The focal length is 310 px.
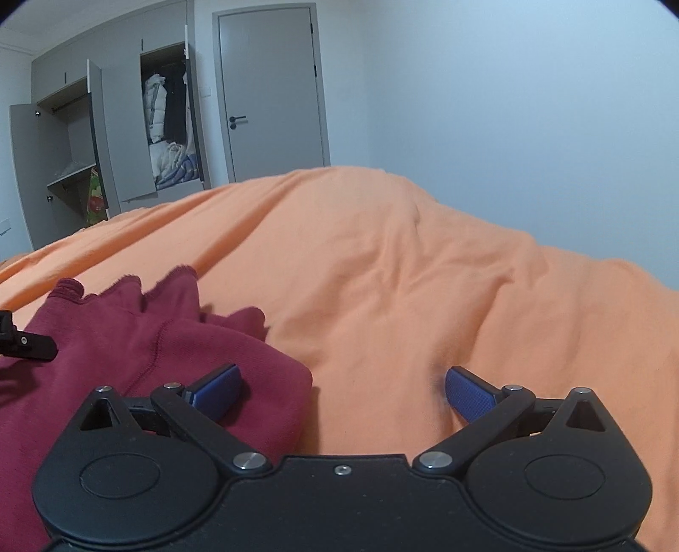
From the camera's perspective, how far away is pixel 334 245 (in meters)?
0.308

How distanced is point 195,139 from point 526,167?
7.793ft

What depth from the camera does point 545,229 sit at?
3.839 feet

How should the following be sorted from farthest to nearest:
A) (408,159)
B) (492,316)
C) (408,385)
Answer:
(408,159) > (492,316) > (408,385)

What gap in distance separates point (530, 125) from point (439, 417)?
138.7cm

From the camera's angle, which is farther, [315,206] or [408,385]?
[315,206]

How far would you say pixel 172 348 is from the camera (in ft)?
0.489

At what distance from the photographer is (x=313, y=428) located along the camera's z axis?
0.449 feet

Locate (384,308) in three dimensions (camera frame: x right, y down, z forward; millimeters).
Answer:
(27, 14, 224)

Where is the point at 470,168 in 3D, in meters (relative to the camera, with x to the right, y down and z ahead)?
(0.666, -0.633, 1.537)

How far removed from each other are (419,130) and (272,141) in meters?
1.277

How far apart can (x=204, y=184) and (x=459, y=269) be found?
2665mm

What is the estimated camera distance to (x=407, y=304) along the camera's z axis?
22.1 centimetres

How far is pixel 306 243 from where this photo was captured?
1.074ft

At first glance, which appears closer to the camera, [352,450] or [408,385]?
[352,450]

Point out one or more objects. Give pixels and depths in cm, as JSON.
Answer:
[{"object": "closed grey door", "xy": [272, 94], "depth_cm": 228.1}, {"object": "orange sheet", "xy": [425, 276], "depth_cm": 24.7}]

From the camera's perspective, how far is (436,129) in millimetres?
1698

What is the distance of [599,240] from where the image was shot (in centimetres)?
90.7
